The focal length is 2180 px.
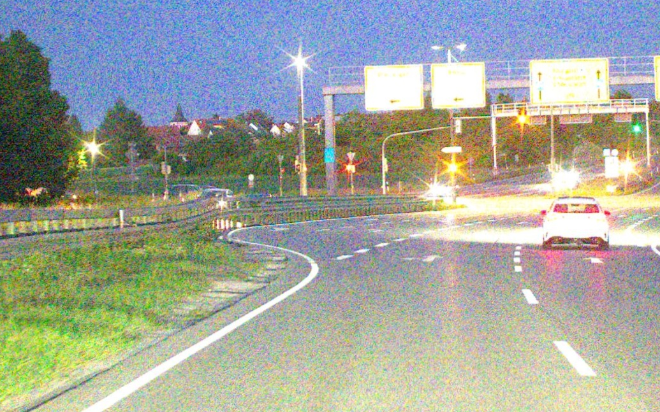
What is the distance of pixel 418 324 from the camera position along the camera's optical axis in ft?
79.9

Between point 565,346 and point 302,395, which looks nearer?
point 302,395

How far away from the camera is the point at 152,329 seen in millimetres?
23190

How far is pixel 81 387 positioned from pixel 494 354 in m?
4.19

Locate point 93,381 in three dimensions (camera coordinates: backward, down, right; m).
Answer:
(-17.75, 1.41, -1.91)

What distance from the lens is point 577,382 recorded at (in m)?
16.8

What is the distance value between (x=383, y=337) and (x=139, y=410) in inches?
291

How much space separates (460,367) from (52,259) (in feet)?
48.0

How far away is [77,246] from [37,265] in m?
5.26

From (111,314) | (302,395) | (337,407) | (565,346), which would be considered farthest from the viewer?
(111,314)

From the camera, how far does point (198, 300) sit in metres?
29.5

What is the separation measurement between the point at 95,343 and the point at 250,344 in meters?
2.06

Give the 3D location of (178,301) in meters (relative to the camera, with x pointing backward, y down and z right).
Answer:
(-28.30, 1.23, -1.95)

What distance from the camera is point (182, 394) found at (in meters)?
16.1

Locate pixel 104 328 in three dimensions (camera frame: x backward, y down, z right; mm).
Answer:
(-22330, 1246, -2285)

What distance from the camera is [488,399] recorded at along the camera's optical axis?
50.9ft

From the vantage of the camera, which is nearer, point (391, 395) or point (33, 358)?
point (391, 395)

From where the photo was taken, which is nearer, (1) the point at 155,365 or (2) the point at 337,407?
(2) the point at 337,407

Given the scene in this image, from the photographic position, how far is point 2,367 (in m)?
17.0

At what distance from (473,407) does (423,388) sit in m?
1.44

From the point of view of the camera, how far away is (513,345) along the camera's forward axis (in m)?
20.9

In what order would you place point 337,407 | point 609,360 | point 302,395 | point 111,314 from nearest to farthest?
point 337,407, point 302,395, point 609,360, point 111,314

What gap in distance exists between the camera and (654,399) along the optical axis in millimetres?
15412
